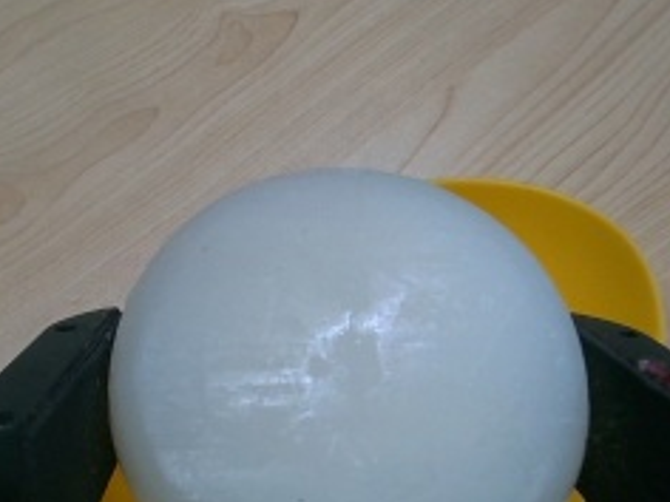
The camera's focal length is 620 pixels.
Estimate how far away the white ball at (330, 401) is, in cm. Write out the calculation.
Actual size ≈ 6.2 cm
Opposite edges: (112, 401), (586, 401)
Size in pixels = 586 - 112 = 474 px
Depth = focal length * actual size / size in pixels = 620 * 6.2 / 474 = 8.1 cm
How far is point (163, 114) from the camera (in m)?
0.207
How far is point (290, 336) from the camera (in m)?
0.078
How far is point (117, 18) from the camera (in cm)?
22.4
